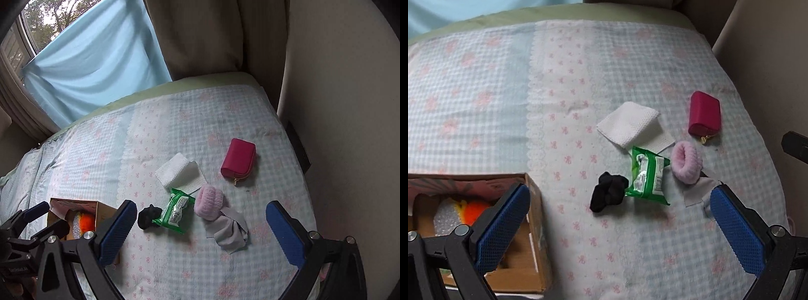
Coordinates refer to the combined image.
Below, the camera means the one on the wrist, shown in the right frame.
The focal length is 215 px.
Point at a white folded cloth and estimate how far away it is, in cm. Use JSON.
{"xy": [630, 128], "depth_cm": 44.9}
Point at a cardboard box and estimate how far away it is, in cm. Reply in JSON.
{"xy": [535, 237], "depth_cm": 25.8}
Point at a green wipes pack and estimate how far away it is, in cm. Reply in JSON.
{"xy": [649, 177], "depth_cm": 37.2}
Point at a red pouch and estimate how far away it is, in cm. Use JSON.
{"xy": [704, 117], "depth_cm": 46.5}
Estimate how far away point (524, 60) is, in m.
0.540
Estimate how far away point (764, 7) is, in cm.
50.2
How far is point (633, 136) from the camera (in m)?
0.438
